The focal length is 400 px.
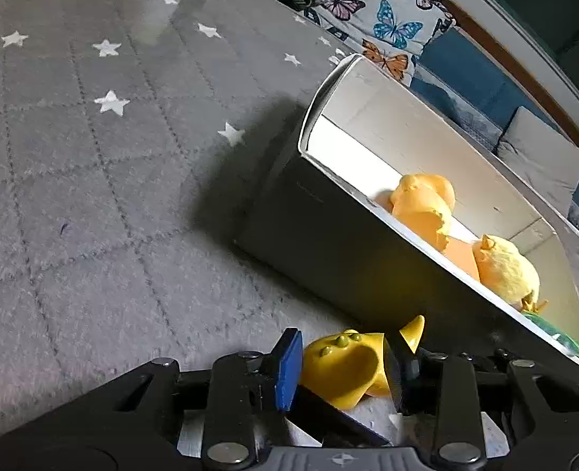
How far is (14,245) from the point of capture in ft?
0.48

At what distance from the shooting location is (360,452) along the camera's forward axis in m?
0.06

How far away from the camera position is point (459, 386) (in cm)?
8.1

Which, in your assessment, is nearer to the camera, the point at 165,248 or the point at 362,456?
the point at 362,456

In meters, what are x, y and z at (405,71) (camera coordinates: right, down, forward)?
(0.465, -0.684, 1.495)

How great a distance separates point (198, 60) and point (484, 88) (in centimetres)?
189.2

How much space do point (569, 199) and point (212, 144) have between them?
230.5 cm

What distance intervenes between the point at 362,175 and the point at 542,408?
0.891 feet

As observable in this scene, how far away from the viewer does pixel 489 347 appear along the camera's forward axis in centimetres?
20.9

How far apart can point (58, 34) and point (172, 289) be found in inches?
8.82

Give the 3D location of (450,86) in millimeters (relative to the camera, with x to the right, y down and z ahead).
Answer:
(780, -751, 1761)

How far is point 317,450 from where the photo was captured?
0.201ft

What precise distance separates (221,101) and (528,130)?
2.02 m

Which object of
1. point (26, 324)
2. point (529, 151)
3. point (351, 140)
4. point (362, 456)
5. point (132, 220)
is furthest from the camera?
point (529, 151)

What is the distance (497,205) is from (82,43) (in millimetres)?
397

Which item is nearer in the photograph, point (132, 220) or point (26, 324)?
point (26, 324)

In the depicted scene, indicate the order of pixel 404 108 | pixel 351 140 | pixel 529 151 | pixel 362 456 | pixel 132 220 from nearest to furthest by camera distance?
pixel 362 456 < pixel 132 220 < pixel 404 108 < pixel 351 140 < pixel 529 151

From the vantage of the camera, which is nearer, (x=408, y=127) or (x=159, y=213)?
(x=159, y=213)

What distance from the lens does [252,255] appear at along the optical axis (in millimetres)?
216

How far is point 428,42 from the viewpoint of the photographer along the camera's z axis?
150.4cm

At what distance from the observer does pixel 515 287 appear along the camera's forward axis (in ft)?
0.86

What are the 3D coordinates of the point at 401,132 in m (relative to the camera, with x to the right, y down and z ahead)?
(0.098, -0.092, 0.333)

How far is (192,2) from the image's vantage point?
0.37 metres
